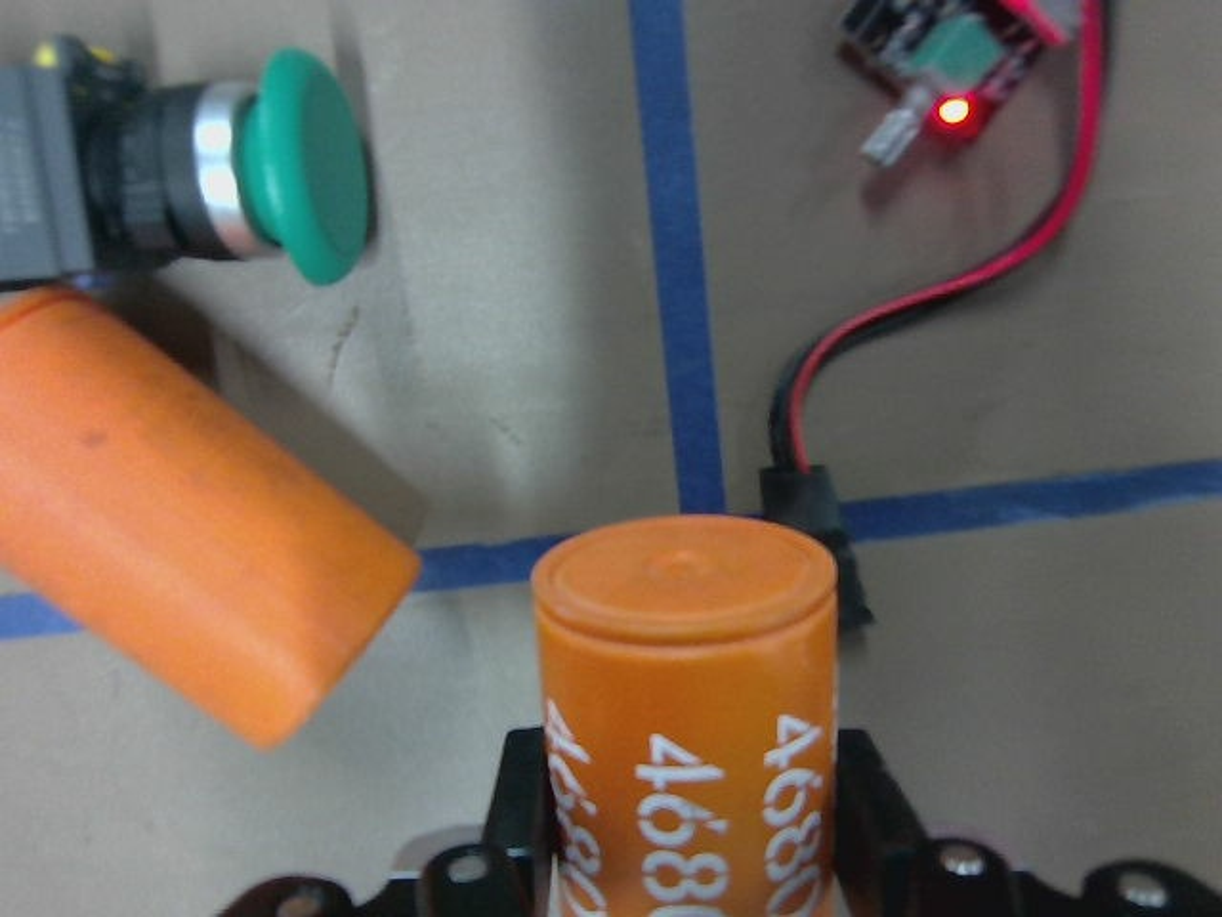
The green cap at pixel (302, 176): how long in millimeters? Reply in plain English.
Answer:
Approximately 38 millimeters.
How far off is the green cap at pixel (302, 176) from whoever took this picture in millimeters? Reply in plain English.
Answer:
It's roughly 147 millimeters from the lens.
